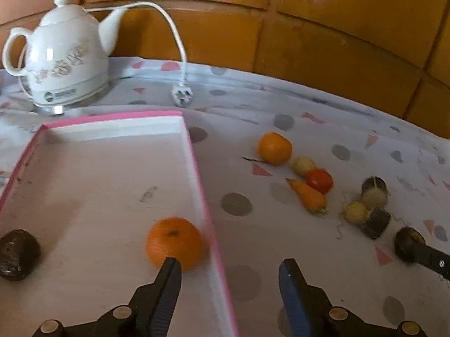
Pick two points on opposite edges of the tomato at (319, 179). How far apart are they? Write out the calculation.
True size ≈ 3.2 cm
Opposite edges: (307, 172), (332, 186)
Size in pixels = √((332 − 307)² + (186 − 172)²) = 29 px
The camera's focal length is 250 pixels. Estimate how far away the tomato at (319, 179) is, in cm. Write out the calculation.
Distance = focal length × true size ÷ size in pixels = 250 × 3.2 ÷ 29 = 27.6 cm
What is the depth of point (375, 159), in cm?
36.7
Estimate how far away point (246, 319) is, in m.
0.16
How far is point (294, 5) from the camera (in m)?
0.36
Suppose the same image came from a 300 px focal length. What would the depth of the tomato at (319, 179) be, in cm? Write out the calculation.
Distance = focal length × true size ÷ size in pixels = 300 × 3.2 ÷ 29 = 33.1 cm
